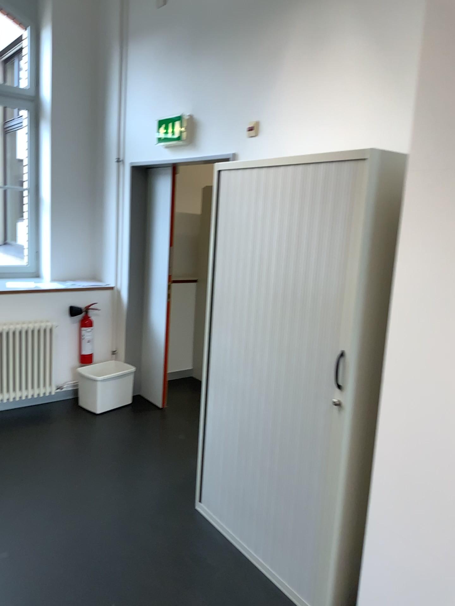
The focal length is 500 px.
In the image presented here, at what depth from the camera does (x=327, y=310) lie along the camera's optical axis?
1.95 meters

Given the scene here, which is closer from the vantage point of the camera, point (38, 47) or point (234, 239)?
point (234, 239)

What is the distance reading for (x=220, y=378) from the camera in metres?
2.60

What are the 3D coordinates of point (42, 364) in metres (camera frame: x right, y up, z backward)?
(-1.47, -0.55, -4.04)

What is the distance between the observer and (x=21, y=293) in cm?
400

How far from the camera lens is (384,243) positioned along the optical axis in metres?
1.83

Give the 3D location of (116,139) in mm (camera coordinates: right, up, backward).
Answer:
(-949, 1347, -4336)

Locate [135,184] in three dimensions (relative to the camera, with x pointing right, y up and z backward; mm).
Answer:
(-769, 940, -4242)

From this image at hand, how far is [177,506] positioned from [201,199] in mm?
2816

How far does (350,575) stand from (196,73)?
304 centimetres

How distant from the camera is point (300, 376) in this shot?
6.83 feet

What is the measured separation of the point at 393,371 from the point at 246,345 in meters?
0.82

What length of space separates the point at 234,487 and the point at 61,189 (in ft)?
10.3

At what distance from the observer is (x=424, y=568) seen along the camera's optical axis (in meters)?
1.67

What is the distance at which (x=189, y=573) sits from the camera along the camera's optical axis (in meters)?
2.31

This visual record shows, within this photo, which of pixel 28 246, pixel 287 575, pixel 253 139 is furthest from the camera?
pixel 28 246

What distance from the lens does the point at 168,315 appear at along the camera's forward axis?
4770 mm

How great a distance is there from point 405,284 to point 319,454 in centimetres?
78

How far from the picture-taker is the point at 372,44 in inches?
90.9

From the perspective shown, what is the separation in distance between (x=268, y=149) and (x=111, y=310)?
7.37 feet

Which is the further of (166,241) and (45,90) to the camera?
(45,90)

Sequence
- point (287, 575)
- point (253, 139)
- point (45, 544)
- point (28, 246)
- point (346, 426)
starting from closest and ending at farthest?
point (346, 426) → point (287, 575) → point (45, 544) → point (253, 139) → point (28, 246)
